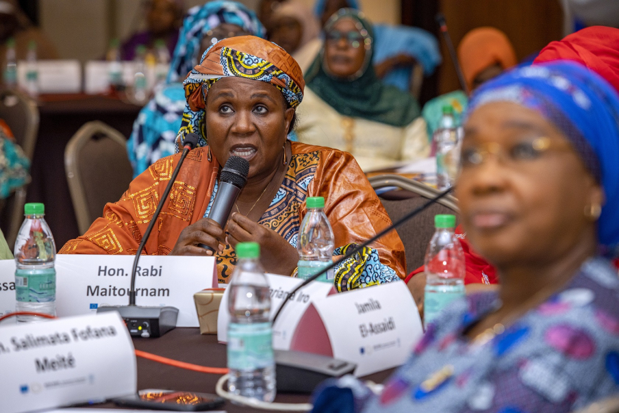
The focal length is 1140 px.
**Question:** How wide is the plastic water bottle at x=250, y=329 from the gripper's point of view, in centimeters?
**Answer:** 5.4

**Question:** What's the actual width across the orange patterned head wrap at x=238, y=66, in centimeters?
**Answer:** 18.9

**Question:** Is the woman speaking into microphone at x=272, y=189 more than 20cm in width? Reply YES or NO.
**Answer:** YES

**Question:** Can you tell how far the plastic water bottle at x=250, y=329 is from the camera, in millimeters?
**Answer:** 1426

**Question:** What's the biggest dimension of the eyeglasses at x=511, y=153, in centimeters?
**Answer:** 11.9

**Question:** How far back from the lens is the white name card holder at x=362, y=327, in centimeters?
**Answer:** 153.1

